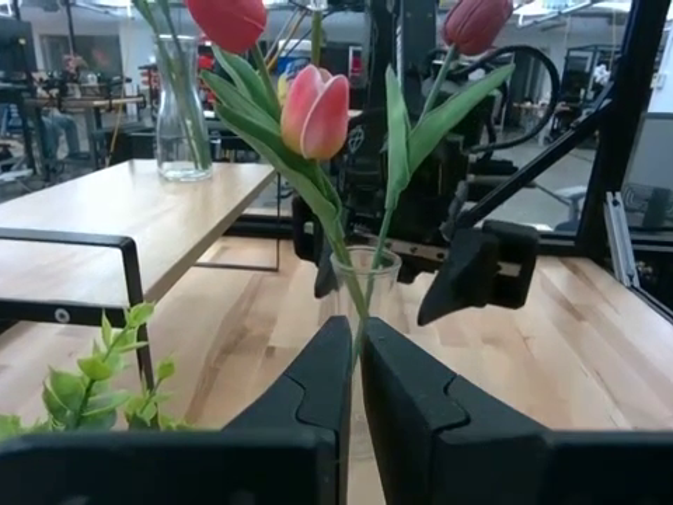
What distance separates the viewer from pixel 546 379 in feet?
1.490

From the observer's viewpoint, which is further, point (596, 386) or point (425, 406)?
point (596, 386)

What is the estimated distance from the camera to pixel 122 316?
0.226 metres

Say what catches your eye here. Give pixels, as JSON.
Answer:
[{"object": "flowers", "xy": [318, 104]}]

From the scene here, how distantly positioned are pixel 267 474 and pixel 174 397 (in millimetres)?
383

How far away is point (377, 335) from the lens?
0.301ft

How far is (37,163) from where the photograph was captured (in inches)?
136.58

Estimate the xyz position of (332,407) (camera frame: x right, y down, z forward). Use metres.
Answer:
(-0.001, 0.021, 0.062)

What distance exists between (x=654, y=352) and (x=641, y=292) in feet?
0.617

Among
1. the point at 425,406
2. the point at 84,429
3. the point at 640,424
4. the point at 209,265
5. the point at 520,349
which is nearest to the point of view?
the point at 425,406

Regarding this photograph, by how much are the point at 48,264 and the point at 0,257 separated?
0.119 feet

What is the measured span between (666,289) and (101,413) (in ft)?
3.148

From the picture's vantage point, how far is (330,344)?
3.40 inches

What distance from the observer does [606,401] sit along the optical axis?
427 millimetres

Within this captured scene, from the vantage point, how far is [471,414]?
62 mm

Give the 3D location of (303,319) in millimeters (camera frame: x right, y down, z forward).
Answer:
(-39, 77, 526)

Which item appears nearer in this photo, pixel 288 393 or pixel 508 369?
pixel 288 393

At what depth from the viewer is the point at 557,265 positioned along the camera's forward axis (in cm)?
74.9
